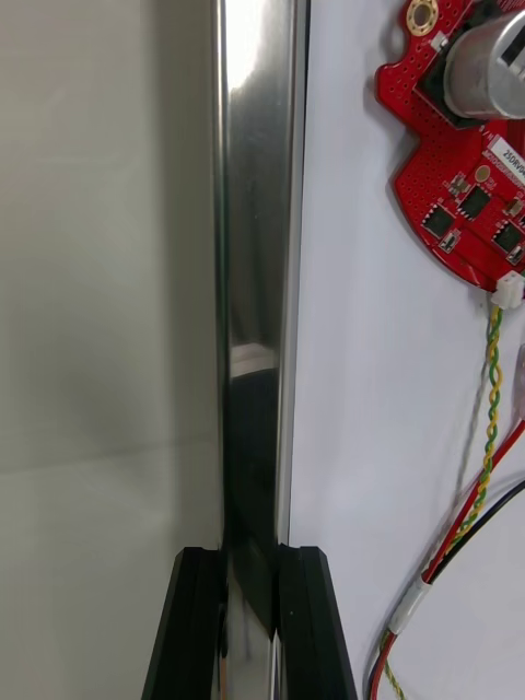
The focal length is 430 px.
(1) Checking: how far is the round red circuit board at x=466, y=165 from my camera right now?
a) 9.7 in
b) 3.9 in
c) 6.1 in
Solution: b
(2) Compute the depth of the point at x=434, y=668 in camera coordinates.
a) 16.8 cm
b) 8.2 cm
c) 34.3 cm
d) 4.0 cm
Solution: a
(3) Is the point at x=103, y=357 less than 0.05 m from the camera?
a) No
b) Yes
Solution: a
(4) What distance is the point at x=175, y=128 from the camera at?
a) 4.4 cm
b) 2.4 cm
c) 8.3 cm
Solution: c
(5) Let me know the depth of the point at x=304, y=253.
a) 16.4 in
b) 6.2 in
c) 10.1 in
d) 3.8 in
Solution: d
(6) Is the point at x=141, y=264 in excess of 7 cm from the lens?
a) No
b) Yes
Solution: b
